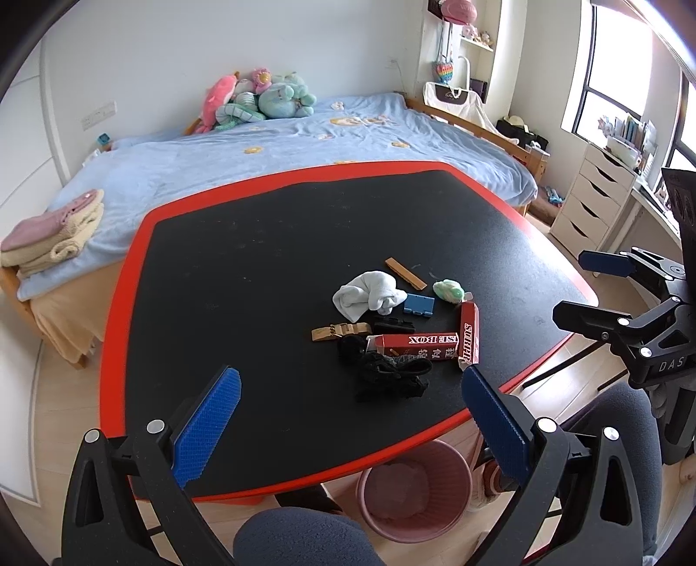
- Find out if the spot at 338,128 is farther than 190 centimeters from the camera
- no
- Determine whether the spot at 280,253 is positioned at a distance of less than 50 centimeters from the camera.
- yes
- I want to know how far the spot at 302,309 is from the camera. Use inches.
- about 11.1 inches
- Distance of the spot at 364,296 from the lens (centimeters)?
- about 26.2 centimeters
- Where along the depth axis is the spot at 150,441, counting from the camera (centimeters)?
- about 5.4 centimeters
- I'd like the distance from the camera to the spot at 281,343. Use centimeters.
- about 25.4 centimeters
